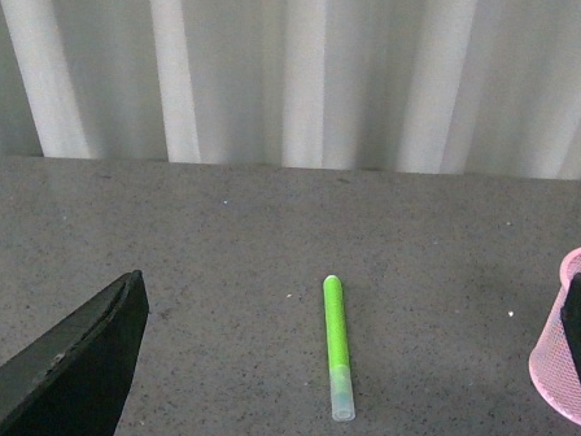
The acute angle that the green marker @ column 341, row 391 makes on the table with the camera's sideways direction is 90°.
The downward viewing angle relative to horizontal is 35°.
